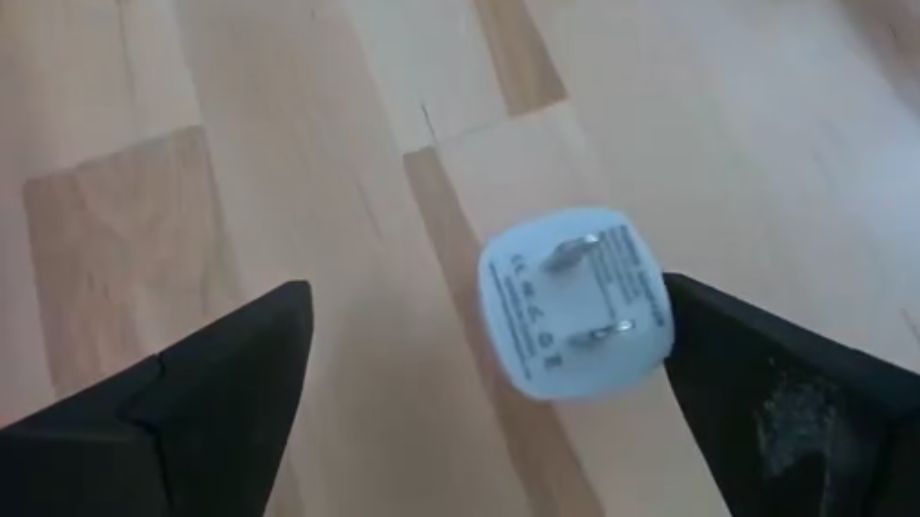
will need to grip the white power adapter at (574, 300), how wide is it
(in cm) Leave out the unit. 3.0
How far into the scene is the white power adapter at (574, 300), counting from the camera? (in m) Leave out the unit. 0.095
